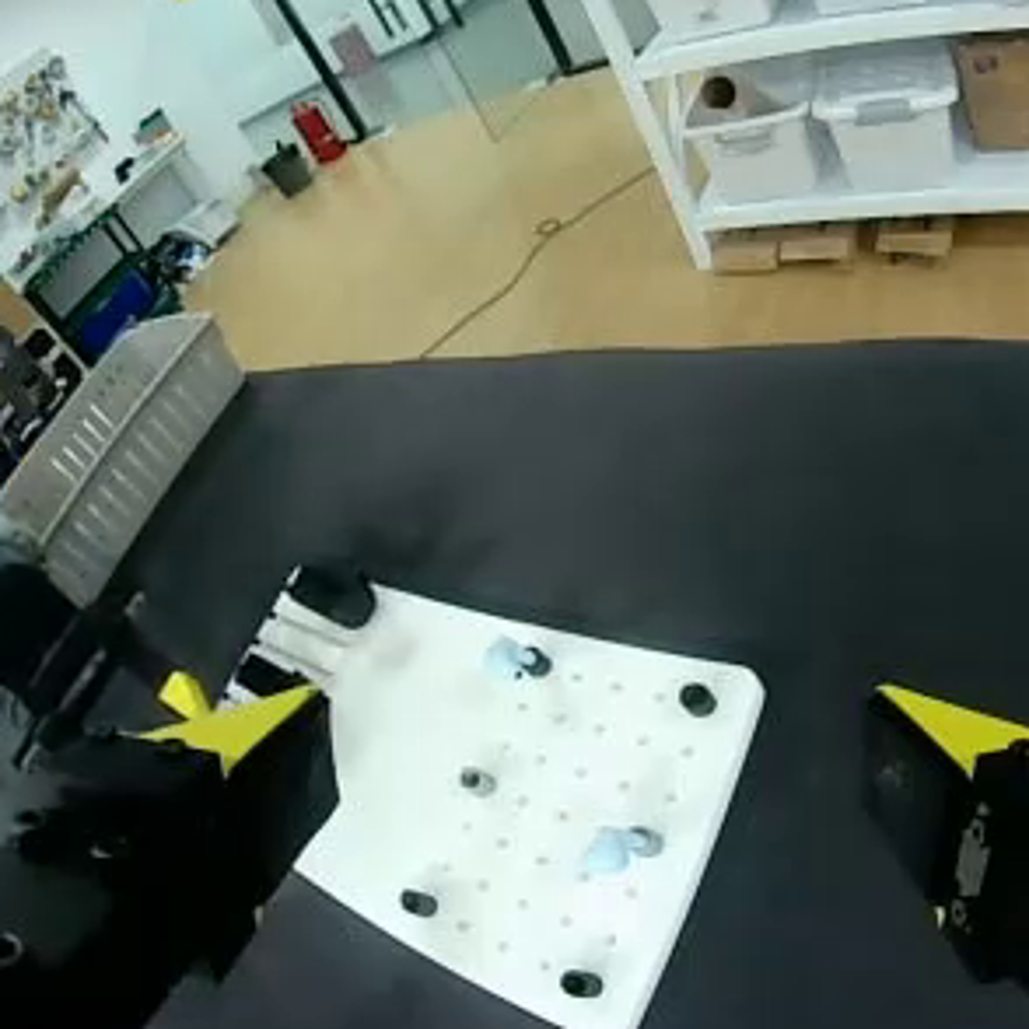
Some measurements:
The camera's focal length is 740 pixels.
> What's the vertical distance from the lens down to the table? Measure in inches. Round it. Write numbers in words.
eleven inches
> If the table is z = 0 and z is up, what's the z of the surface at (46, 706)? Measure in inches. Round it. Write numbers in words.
four inches
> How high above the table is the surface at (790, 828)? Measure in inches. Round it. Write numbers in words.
zero inches
